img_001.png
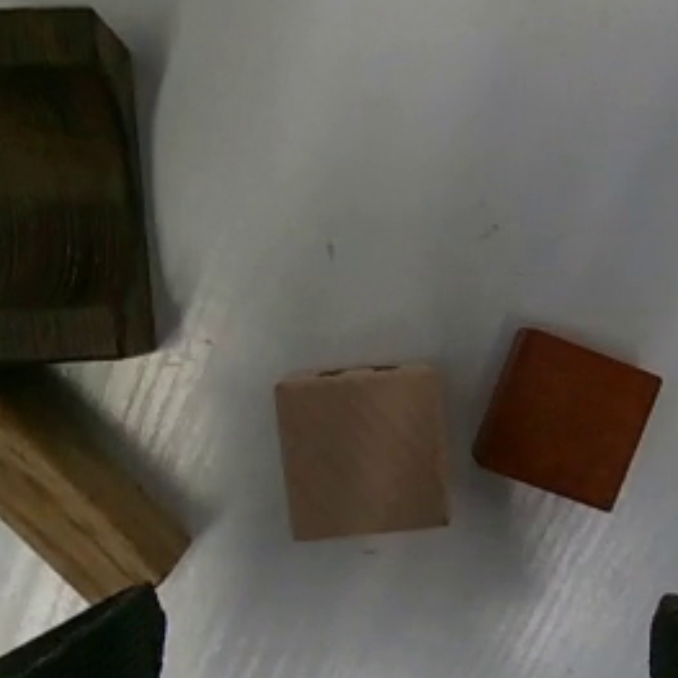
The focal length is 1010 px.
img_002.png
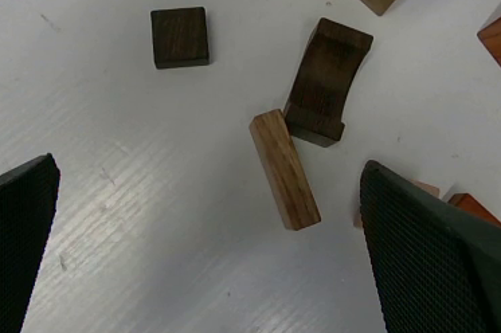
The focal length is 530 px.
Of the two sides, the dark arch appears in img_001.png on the left.
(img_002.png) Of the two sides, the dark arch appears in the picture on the right.
